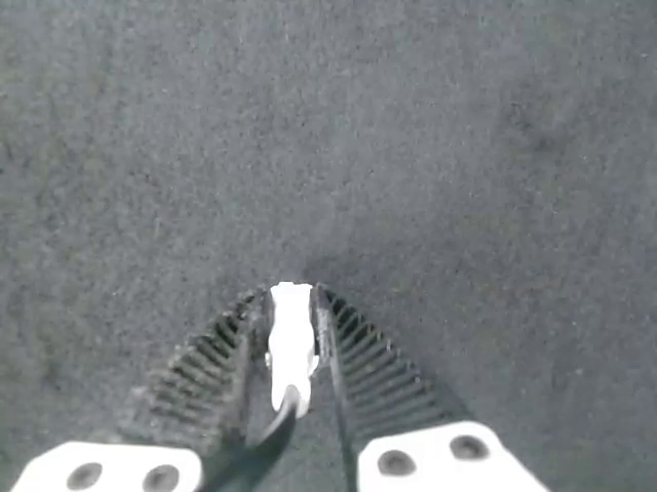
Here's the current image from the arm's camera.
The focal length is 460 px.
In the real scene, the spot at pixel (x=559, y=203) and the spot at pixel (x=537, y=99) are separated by 0.030 meters, point to point.
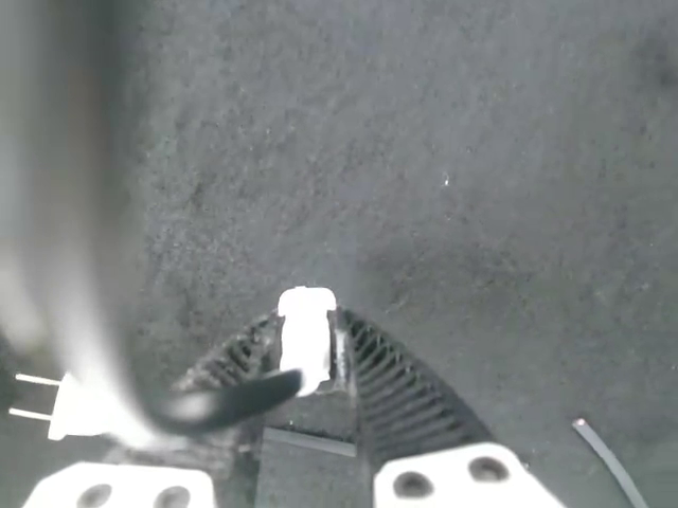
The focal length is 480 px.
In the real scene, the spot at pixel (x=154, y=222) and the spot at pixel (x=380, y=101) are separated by 0.084 meters, point to point.
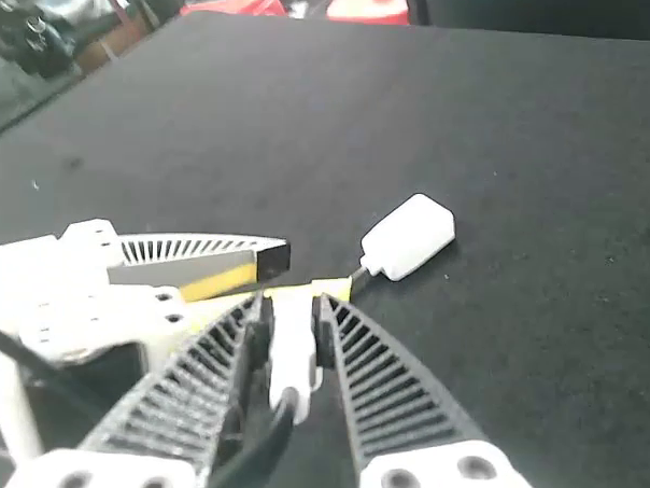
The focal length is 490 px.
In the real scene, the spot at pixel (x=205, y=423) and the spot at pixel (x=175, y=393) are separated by 0.009 meters, point to point.
